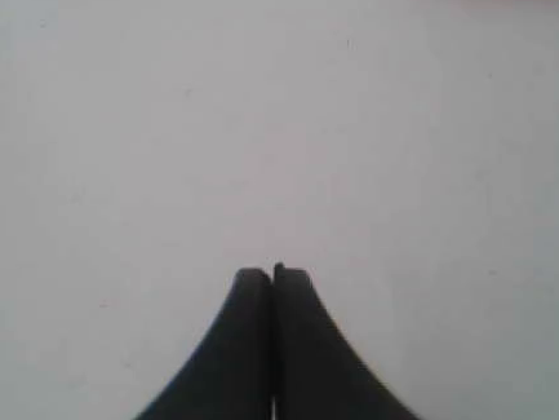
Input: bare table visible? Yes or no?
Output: yes
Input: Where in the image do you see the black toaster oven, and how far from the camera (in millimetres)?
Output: This image doesn't seem to have a black toaster oven in it.
